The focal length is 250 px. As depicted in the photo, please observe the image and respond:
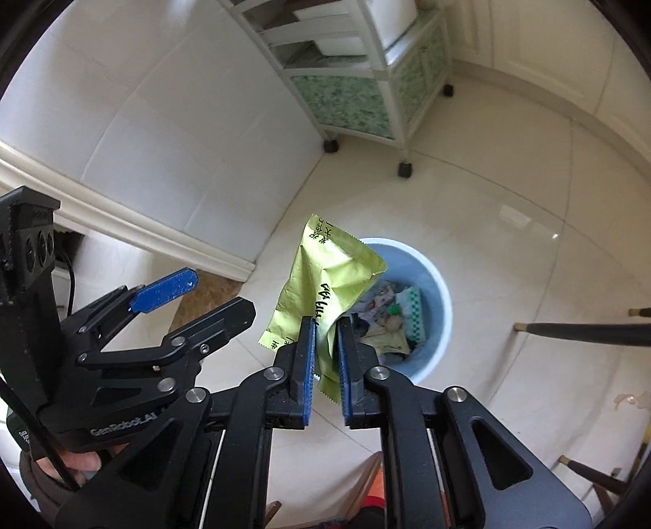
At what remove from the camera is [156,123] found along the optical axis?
0.389 m

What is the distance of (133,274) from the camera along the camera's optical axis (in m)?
1.013

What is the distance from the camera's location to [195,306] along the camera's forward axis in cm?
86.6

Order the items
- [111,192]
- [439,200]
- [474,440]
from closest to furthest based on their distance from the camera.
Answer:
[474,440] < [111,192] < [439,200]

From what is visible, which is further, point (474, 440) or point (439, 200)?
point (439, 200)

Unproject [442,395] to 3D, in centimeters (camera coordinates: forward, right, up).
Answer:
(6.8, 3.9, -4.2)

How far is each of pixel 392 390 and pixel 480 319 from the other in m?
0.572

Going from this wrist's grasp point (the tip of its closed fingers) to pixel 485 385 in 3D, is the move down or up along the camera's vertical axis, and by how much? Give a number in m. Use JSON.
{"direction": "down", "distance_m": 0.250}

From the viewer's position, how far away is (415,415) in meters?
0.059

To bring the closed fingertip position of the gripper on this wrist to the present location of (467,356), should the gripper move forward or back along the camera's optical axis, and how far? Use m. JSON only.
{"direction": "forward", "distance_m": 0.370}

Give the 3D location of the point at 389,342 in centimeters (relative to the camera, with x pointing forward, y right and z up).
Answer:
(50.8, 14.0, -16.3)

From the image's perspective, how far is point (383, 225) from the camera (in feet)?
2.233

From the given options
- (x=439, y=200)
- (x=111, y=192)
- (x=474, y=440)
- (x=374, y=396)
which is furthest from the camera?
(x=439, y=200)

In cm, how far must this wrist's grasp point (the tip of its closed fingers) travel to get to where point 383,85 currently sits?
53.2

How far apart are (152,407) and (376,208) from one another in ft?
2.314

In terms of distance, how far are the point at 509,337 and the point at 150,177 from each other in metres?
0.913

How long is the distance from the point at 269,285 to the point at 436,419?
0.749 meters

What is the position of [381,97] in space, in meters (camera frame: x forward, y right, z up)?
(0.468, 0.130, 0.379)

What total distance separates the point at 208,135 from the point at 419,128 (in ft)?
2.102

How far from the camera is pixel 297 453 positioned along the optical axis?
60.7 cm

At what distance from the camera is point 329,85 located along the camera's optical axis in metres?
0.507

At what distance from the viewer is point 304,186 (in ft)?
2.724

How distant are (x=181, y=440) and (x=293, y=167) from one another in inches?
32.13

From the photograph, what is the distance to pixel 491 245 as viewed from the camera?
0.540 m

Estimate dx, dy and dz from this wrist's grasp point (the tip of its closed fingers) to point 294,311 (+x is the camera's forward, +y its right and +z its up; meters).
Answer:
(0.002, -0.016, 0.012)

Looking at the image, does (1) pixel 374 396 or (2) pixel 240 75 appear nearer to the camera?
(1) pixel 374 396

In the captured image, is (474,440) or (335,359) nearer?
(474,440)
